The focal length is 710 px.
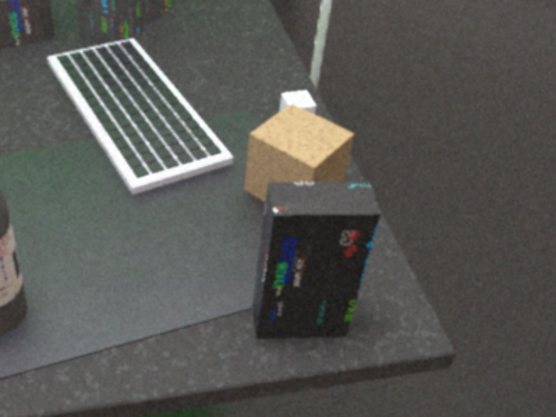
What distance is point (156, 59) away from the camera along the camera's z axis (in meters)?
1.011

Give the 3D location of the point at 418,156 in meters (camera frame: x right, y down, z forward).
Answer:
(0.427, -0.158, 2.188)

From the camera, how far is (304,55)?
256.0 cm

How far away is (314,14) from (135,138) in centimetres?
208.9

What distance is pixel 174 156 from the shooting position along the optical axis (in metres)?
0.830

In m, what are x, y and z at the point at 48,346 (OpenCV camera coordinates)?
(-0.210, 0.126, 0.637)

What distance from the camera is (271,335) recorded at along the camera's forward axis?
66.8 cm

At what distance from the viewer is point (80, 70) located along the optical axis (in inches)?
37.00

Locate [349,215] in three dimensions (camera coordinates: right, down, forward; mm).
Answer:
(56, 5, 569)

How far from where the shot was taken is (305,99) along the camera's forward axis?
2.993ft

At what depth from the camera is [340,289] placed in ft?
2.076

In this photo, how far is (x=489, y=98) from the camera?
8.100ft

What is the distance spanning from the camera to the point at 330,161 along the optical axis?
0.763m
